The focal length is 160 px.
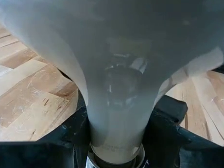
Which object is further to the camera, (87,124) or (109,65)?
(87,124)

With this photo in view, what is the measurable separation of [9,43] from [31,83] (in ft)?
0.611

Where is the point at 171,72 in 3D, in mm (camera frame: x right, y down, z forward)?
(23, -5, 65)

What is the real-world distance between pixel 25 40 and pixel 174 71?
5.9cm

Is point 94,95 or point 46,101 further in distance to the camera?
point 46,101

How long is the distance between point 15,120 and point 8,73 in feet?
0.409

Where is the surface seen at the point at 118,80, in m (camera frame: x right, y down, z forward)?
(0.003, -0.002, 0.066)

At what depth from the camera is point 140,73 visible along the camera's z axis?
65 mm

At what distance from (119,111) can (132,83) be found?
0.015 metres

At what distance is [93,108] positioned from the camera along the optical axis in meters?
0.077

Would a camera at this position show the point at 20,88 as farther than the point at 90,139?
Yes

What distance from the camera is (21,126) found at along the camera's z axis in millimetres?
201

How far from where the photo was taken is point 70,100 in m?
0.271

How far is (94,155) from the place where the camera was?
0.299 feet

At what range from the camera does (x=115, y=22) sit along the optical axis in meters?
0.051

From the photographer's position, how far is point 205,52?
59mm

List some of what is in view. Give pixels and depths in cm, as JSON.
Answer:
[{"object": "lightbulb", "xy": [115, 93], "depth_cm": 7.0}]

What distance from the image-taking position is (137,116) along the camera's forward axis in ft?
0.251
